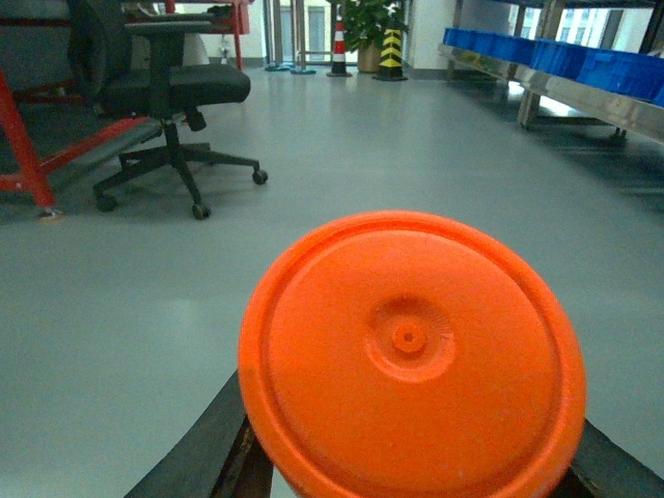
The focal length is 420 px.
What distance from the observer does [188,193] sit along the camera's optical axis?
5.345 ft

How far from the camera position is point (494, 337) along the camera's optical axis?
63mm

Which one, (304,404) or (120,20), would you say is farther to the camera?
(120,20)

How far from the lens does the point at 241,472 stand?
6.7 cm

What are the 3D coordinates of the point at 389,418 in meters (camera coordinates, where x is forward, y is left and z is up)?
(0.062, -0.007, -0.024)

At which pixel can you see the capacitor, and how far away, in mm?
[412,354], 63 mm

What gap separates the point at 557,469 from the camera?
60mm

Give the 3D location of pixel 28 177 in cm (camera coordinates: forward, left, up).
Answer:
(134.5, 101.7, 25.9)

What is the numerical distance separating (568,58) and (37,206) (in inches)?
91.33

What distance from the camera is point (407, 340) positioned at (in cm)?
6.3

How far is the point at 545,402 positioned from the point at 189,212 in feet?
5.069

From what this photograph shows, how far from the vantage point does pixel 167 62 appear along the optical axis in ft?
4.043

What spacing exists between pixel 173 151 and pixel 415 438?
1.665m

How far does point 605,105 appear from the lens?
1.611 metres

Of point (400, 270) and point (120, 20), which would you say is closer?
point (400, 270)

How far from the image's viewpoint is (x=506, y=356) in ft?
0.205

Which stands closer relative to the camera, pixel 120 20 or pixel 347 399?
pixel 347 399
